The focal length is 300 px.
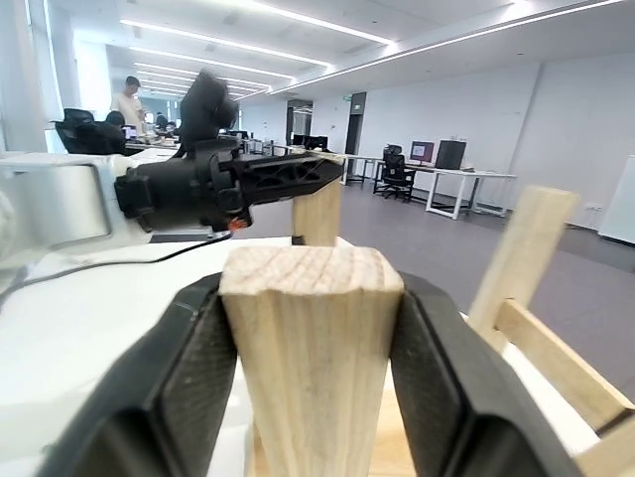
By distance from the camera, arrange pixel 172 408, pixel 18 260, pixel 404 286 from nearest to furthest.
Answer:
pixel 172 408 < pixel 404 286 < pixel 18 260

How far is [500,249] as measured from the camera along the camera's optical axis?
24.8cm

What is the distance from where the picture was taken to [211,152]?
195mm

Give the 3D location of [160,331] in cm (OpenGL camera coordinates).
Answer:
(-3.2, -1.5, -6.2)

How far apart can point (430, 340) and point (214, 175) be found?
0.557ft

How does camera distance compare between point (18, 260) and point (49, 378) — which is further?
point (49, 378)

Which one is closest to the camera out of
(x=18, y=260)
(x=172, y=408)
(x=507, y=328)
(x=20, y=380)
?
(x=172, y=408)

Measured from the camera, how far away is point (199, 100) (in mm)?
194

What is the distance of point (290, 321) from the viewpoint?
0.075m

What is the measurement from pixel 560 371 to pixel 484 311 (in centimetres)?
6.4

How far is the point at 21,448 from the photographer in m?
0.241

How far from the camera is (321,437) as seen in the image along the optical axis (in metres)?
0.096

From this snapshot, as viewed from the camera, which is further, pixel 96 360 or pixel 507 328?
pixel 96 360

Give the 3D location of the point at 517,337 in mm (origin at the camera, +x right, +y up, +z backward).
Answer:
(154, -62, -230)

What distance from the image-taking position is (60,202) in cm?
17.8

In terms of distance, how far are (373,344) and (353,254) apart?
26mm

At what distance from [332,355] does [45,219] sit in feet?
0.648

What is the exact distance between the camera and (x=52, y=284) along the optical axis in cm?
48.5

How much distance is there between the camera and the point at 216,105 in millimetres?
198

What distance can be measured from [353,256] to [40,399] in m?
0.369

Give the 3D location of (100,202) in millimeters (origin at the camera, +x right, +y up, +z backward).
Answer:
(-134, 33, -187)
